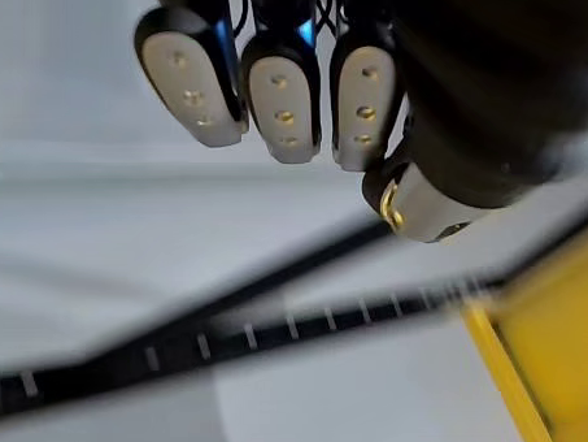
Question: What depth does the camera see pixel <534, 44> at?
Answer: 50 millimetres.

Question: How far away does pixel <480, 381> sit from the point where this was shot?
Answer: 895 millimetres.

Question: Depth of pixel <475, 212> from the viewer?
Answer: 86 millimetres.

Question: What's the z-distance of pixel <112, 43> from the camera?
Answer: 227 millimetres.

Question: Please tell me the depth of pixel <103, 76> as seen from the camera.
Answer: 242 millimetres.

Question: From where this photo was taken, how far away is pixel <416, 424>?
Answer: 786 millimetres.

